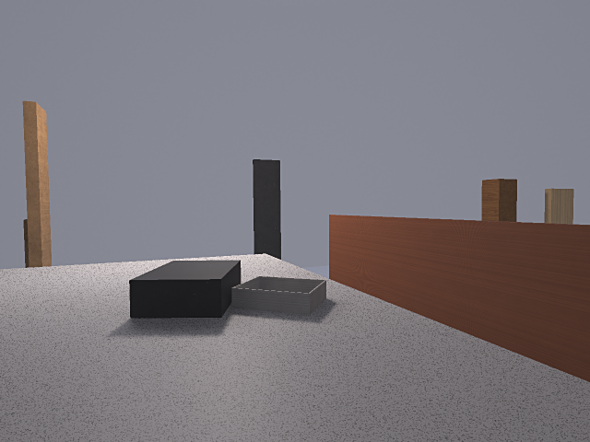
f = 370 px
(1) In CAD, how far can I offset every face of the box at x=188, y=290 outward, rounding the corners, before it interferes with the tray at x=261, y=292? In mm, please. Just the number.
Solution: 7
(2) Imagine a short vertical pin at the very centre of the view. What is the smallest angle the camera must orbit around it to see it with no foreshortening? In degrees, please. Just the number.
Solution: 2
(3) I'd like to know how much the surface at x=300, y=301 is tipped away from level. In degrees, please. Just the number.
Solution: 90
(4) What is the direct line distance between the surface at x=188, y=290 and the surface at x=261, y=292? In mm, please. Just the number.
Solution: 136
